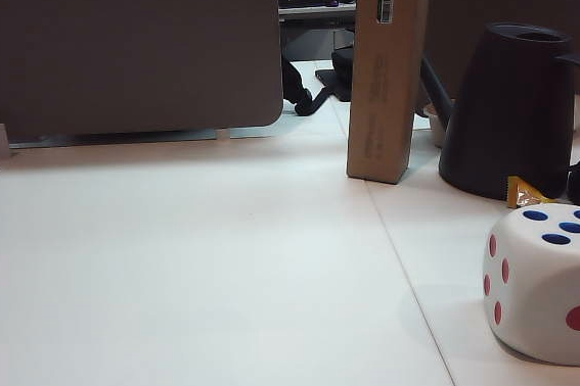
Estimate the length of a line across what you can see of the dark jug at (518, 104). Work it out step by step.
Physical span ≈ 17.6 cm
Edge pixels: (518, 23), (518, 175)
Span in the image = 175 - 23 = 152 px
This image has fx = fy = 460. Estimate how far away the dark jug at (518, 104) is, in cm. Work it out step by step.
Depth = focal length × physical span / span in the image = 460 × 17.6 / 152 = 53.3 cm
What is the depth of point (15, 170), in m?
0.681
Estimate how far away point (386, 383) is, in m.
0.300
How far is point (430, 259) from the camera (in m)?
0.431
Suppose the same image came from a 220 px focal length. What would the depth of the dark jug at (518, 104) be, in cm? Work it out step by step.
Depth = focal length × physical span / span in the image = 220 × 17.6 / 152 = 25.5 cm
